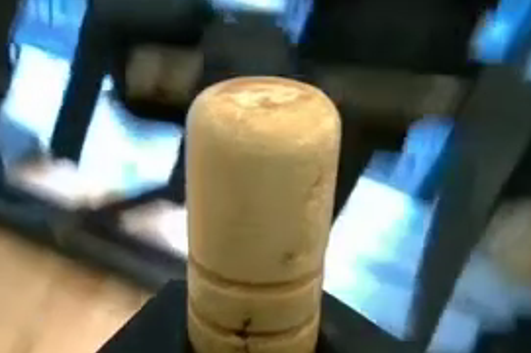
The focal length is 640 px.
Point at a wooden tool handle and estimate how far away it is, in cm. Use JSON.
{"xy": [261, 126], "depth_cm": 6.5}
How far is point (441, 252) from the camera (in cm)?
16.0
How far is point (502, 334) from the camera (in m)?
0.607
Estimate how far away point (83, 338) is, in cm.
55.0
